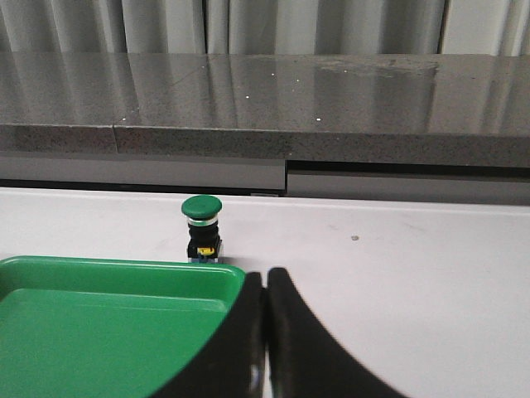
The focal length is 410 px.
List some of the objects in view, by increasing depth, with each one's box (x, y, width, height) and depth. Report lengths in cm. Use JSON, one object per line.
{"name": "green plastic tray", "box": [0, 256, 244, 142], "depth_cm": 35.0}
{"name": "black jar with green lid", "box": [181, 195, 41, 68], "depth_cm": 37.5}

